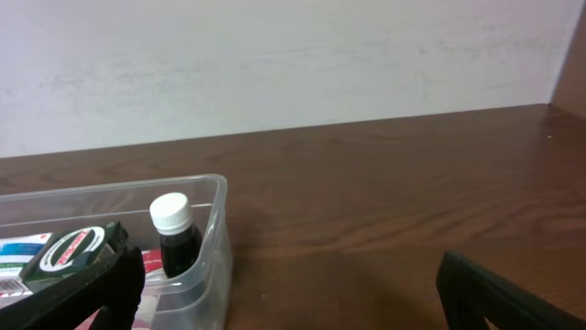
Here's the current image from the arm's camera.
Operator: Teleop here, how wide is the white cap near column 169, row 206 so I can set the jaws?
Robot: about 0.027 metres
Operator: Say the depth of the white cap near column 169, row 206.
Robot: about 0.225 metres
